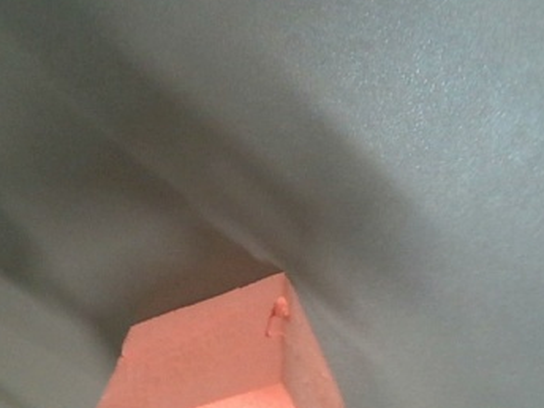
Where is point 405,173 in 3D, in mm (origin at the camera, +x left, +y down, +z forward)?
(-41, -9, 188)

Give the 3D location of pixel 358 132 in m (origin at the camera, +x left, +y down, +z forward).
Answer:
(-0.026, -0.021, 0.184)

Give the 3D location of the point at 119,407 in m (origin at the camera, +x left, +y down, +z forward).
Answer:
(0.039, 0.053, 0.156)

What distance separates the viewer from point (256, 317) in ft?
0.58

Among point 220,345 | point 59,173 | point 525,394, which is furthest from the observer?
point 525,394

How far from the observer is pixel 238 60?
17.9 cm

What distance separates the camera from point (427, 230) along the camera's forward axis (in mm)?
194

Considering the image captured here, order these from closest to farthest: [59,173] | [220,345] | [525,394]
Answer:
[220,345]
[59,173]
[525,394]

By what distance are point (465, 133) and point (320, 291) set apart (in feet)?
0.22

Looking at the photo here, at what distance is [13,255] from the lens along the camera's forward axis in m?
0.20

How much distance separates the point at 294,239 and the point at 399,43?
0.07 m

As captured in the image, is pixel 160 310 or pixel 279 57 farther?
pixel 160 310

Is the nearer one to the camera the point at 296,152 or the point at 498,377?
the point at 296,152

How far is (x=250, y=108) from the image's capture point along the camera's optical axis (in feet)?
0.60

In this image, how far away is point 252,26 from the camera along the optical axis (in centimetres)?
17.6

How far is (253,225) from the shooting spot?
0.639 ft

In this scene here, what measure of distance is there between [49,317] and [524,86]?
0.17 metres

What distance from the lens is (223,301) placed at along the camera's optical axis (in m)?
0.20

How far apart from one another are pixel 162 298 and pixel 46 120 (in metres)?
0.07

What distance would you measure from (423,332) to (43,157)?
0.14 m

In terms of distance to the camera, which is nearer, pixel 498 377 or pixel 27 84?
pixel 27 84

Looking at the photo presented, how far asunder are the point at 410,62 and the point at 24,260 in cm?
13.7

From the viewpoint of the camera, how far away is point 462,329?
204 millimetres
